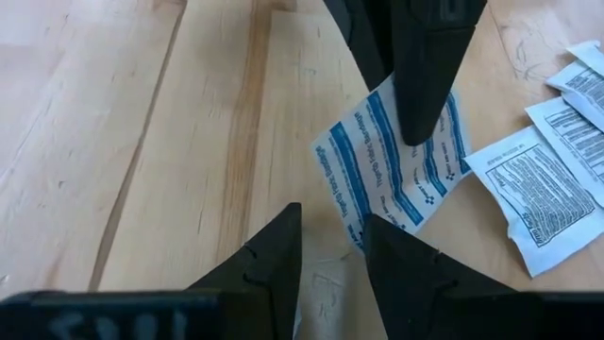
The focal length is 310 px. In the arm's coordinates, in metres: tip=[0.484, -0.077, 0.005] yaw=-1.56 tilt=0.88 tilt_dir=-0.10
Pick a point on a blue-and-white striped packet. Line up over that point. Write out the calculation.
Blue-and-white striped packet: at (378, 165)
Spot straight below the gripper: (333, 225)
Offset right in the image ≈ 0.010 m
Offset up in the image ≈ 0.012 m
Image right, in the arm's axes = (cos(yaw), sin(yaw)) = (cos(-1.56), sin(-1.56)) = (0.011, -1.000)
Image up, in the arm's axes = (-sin(yaw), cos(yaw)) = (1.000, 0.011)
Move = offset right × image right + offset up × image up = 0.010 × (0.011, -1.000) + 0.012 × (1.000, 0.011) = (0.012, -0.010) m
Goal = tip + move = (0.484, -0.077) + (0.012, -0.010) = (0.496, -0.087) m
Length of the move = √(0.012² + (-0.010)²) = 0.016 m
Lined up to begin with (within 0.02 m)? 0.016 < 0.02, so yes
